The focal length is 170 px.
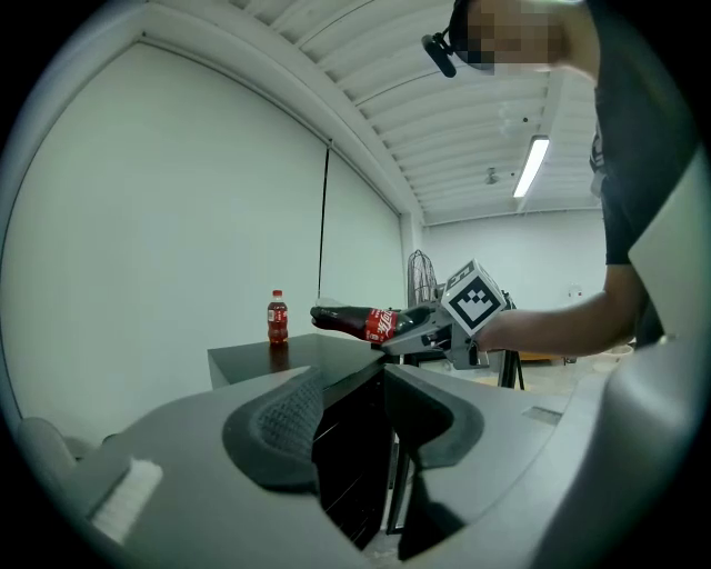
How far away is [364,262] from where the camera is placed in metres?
1.666

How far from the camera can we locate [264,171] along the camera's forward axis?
0.803 m

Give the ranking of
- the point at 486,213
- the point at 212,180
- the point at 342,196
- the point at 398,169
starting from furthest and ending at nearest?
the point at 486,213 > the point at 398,169 > the point at 342,196 > the point at 212,180

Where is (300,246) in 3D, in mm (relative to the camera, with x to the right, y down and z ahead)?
(-355, -239, 1031)

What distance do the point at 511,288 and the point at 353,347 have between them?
129.77 inches

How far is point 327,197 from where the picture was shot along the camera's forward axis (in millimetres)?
1240

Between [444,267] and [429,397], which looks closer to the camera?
[429,397]

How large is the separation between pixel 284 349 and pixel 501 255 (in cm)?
350.8

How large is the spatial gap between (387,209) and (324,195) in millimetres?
1287

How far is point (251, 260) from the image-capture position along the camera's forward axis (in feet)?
2.518

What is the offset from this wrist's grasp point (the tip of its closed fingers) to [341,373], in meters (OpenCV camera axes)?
(-0.033, 0.103, 0.158)

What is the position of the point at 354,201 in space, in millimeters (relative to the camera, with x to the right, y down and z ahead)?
(-11, -815, 1571)

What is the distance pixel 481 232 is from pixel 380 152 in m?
2.375

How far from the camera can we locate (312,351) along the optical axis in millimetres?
398

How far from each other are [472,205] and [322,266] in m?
3.055

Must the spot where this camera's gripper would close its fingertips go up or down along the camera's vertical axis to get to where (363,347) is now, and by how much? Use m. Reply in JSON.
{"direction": "down", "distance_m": 0.118}

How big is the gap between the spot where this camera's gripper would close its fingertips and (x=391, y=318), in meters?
0.174

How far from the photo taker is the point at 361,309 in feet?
0.978

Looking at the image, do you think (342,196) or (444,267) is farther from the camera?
(444,267)

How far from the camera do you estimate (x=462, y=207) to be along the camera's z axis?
2689 mm

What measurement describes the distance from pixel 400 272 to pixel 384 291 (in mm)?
649

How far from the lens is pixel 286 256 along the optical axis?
0.937 meters

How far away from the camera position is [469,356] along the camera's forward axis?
22.6 cm

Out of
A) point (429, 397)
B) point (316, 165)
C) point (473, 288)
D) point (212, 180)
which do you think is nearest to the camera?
point (429, 397)

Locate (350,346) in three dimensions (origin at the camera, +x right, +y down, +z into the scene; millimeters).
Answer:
(-15, 175, 449)

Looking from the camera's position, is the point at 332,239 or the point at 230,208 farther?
the point at 332,239

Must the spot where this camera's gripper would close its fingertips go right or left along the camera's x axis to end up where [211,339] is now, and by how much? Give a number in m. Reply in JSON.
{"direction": "left", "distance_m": 0.644}
